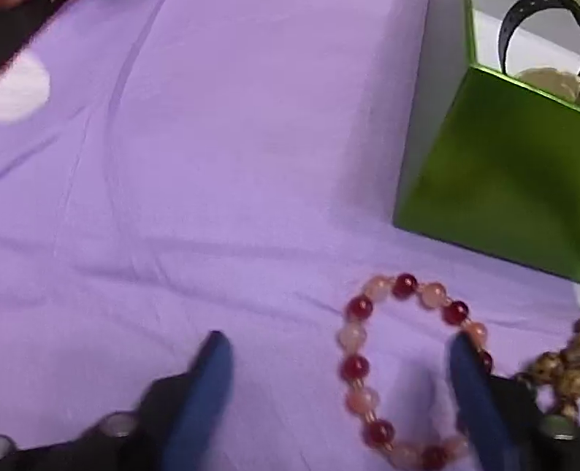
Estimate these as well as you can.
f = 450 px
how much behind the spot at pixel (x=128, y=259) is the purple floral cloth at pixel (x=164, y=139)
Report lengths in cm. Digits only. 2.9
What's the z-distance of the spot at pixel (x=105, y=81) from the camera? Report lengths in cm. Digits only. 18.6
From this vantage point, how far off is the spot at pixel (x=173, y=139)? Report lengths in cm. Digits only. 17.1
